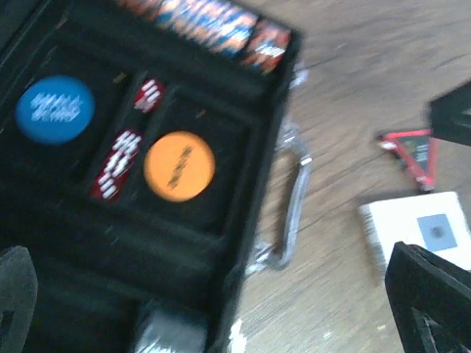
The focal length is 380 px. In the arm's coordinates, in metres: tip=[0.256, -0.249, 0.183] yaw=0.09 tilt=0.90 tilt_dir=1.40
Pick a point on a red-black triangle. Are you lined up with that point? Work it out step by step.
Red-black triangle: at (414, 146)
Spot straight below the gripper: (132, 288)
Gap right in the picture ≈ 0.256 m
Gap up in the picture ≈ 0.123 m
Picture right, in the arm's axes = (cos(yaw), sin(yaw)) = (cos(0.09), sin(0.09)) = (0.996, 0.090)
Picture up, in the arm's axes = (-sin(yaw), cos(yaw)) = (-0.090, 0.996)
Move = gap right * picture right + gap up * picture up = 0.256 * (0.996, 0.090) + 0.123 * (-0.090, 0.996) = (0.244, 0.146) m
Target = tip + move = (0.256, -0.249) + (0.244, 0.146) = (0.500, -0.103) m
Distance to move = sqrt(0.244^2 + 0.146^2) = 0.284 m
Lined up (within 0.02 m)? 0.284 >= 0.02, so no
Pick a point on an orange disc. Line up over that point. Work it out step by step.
Orange disc: at (180, 160)
Spot straight below the gripper: (132, 288)
Gap right in the picture ≈ 0.030 m
Gap up in the picture ≈ 0.088 m
Picture right, in the arm's axes = (cos(yaw), sin(yaw)) = (cos(0.09), sin(0.09)) = (0.996, 0.090)
Picture up, in the arm's axes = (-sin(yaw), cos(yaw)) = (-0.090, 0.996)
Move = gap right * picture right + gap up * picture up = 0.030 * (0.996, 0.090) + 0.088 * (-0.090, 0.996) = (0.022, 0.090) m
Target = tip + move = (0.256, -0.249) + (0.022, 0.090) = (0.278, -0.159) m
Distance to move = sqrt(0.022^2 + 0.090^2) = 0.093 m
Lined up before moving (within 0.02 m)? 0.093 >= 0.02, so no
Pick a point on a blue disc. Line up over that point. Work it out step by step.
Blue disc: at (56, 107)
Spot straight below the gripper: (132, 288)
Gap right in the picture ≈ -0.061 m
Gap up in the picture ≈ 0.118 m
Picture right, in the arm's axes = (cos(yaw), sin(yaw)) = (cos(0.09), sin(0.09)) = (0.996, 0.090)
Picture up, in the arm's axes = (-sin(yaw), cos(yaw)) = (-0.090, 0.996)
Move = gap right * picture right + gap up * picture up = -0.061 * (0.996, 0.090) + 0.118 * (-0.090, 0.996) = (-0.071, 0.112) m
Target = tip + move = (0.256, -0.249) + (-0.071, 0.112) = (0.185, -0.137) m
Distance to move = sqrt((-0.071)^2 + 0.112^2) = 0.133 m
Lined up before moving (within 0.02 m)? 0.133 >= 0.02, so no
